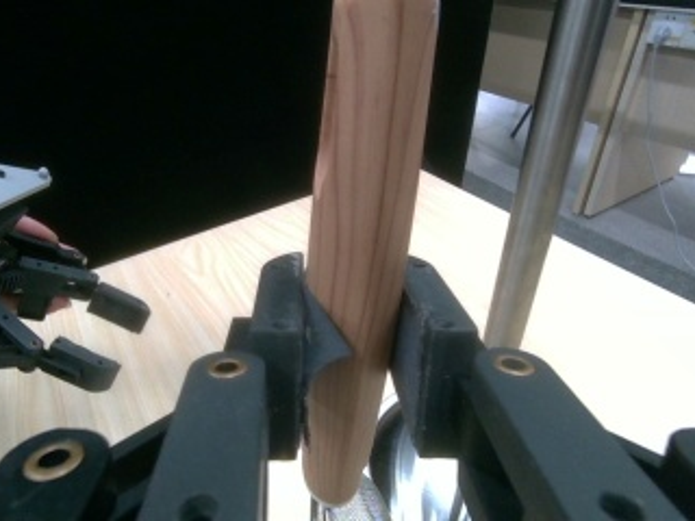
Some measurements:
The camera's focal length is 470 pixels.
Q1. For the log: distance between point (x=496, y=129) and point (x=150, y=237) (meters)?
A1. My estimate is 1.642m.

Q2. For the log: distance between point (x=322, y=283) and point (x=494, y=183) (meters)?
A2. My estimate is 1.848m.

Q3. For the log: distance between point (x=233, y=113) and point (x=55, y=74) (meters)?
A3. My estimate is 0.404m.

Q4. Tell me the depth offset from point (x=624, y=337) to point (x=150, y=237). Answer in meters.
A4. I'd say 0.804m.

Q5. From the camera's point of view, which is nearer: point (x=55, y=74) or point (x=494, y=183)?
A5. Point (x=55, y=74) sits closer.

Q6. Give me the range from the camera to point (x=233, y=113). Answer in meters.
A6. Maybe 1.170m.

